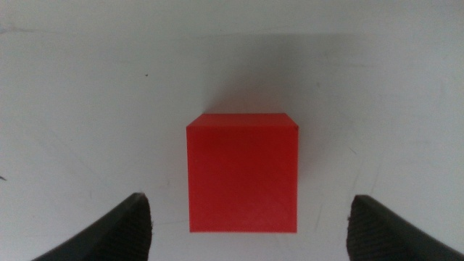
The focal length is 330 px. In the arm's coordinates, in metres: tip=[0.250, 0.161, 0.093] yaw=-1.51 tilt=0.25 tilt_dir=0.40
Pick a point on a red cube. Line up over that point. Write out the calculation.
Red cube: pixel (243, 172)
Where the gripper would land: (252, 191)
Gap right in the picture ≈ -0.005 m
Gap up in the picture ≈ 0.008 m
Picture right, in the arm's axes = (cos(yaw), sin(yaw)) = (cos(-1.51), sin(-1.51)) = (0.061, -0.998)
Picture up, in the arm's axes = (-sin(yaw), cos(yaw)) = (0.998, 0.061)
Move = gap right · picture right + gap up · picture up = -0.005 · (0.061, -0.998) + 0.008 · (0.998, 0.061) = (0.008, 0.005) m
Goal = tip + move = (0.250, 0.161) + (0.008, 0.005) = (0.258, 0.166) m
Length of the move = √(0.008² + 0.005²) = 0.009 m
Lined up already (within 0.02 m)? 0.009 < 0.02, so yes
